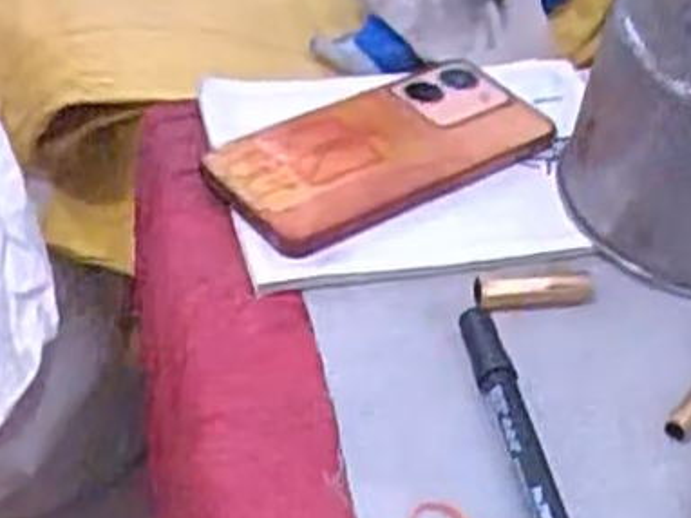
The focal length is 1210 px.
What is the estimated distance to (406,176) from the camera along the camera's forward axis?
0.540 m

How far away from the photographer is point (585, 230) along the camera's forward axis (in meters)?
0.533

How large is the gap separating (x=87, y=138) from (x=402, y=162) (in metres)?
0.318

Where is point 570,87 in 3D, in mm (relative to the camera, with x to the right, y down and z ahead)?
(110, -83, 591)

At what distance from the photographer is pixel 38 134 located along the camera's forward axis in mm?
816

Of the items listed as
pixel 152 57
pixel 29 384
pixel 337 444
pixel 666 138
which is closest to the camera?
pixel 337 444

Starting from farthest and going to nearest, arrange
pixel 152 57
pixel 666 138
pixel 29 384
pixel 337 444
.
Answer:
pixel 152 57 > pixel 29 384 > pixel 666 138 > pixel 337 444

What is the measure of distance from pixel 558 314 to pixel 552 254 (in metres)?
0.034

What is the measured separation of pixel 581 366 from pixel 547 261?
0.059 m

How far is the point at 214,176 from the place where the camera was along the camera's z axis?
0.524 m

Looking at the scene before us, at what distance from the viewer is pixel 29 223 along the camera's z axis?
0.674m

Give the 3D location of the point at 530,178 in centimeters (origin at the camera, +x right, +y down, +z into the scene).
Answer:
(8.6, -3.7, 55.9)

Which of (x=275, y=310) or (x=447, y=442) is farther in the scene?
(x=275, y=310)

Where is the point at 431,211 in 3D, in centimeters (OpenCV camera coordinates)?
(3.8, -2.1, 53.5)

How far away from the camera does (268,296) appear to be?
49.7 cm

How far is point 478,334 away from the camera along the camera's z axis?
1.547 ft

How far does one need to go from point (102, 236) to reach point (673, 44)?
0.423 meters

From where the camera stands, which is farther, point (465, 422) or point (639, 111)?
point (639, 111)

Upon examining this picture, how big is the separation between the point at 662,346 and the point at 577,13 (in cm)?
34.5

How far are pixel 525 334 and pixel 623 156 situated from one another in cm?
9.0

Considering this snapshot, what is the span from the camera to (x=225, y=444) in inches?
17.65

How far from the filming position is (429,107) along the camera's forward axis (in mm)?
568
